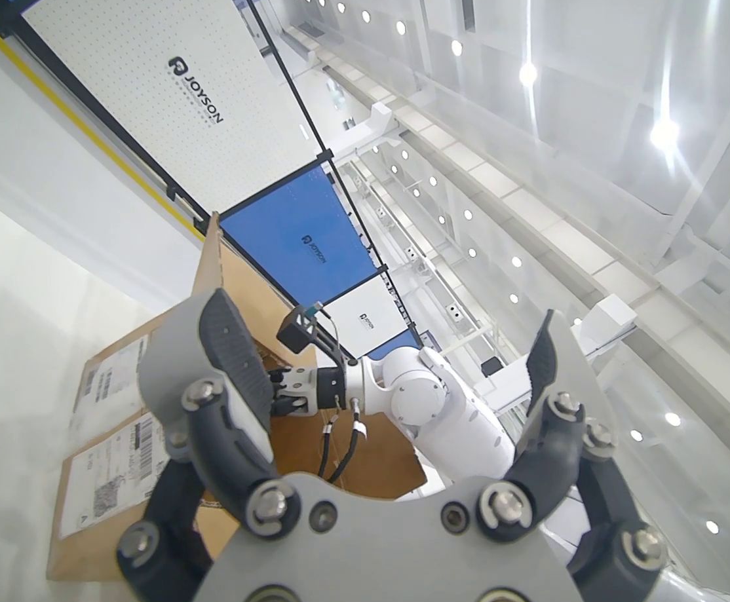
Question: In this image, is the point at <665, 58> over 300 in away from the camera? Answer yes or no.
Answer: no

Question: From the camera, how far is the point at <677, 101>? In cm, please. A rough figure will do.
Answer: roughly 307 cm

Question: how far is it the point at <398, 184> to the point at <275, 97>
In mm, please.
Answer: roughly 6679 mm

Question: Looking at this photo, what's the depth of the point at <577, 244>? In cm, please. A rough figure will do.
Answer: roughly 496 cm

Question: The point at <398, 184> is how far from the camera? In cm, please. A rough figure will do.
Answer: roughly 831 cm

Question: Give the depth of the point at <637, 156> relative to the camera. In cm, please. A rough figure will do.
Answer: roughly 383 cm

